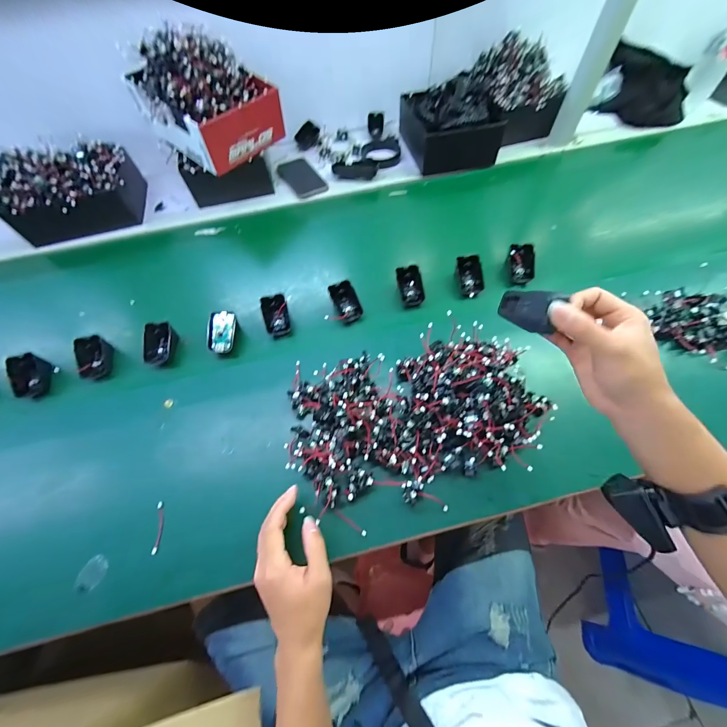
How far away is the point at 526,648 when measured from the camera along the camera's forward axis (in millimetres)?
409

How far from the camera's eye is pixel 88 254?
691 mm

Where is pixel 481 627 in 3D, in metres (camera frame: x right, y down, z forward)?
(0.157, 0.351, 0.408)

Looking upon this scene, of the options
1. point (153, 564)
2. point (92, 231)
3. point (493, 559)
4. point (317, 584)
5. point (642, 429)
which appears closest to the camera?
point (642, 429)

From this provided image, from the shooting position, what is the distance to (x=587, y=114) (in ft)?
2.73

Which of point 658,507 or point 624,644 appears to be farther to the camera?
point 624,644

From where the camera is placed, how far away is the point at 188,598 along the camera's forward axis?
36.4 cm

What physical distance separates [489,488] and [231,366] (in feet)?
1.43

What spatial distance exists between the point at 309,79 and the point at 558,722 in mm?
1276

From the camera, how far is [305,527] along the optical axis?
343mm

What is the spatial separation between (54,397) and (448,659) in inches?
28.02

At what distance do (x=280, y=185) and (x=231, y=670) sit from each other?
903 mm

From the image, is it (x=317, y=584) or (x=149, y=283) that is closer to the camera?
(x=317, y=584)

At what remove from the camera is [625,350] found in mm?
259

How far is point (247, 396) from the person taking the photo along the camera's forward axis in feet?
1.63

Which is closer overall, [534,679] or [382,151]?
[534,679]

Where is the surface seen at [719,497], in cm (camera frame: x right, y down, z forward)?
(29.1, 11.0, 25.0)

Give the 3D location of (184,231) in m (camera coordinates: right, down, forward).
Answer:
(-0.421, -0.310, 0.722)

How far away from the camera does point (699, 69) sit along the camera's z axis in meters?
0.76

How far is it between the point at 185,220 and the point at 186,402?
46.8 centimetres

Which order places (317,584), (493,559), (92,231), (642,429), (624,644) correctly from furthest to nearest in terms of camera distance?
(624,644) > (92,231) > (493,559) > (317,584) > (642,429)

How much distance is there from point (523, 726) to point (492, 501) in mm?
212

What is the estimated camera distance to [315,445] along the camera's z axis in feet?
1.36
